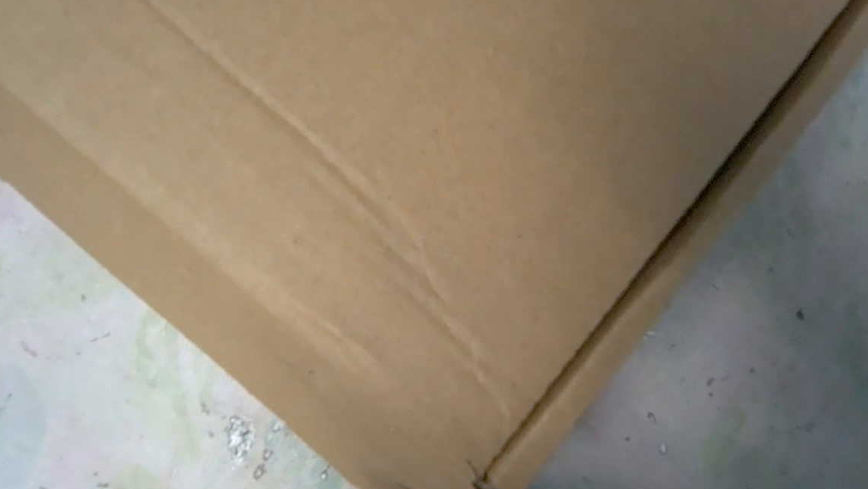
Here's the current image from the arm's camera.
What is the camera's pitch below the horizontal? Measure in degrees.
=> 88 deg
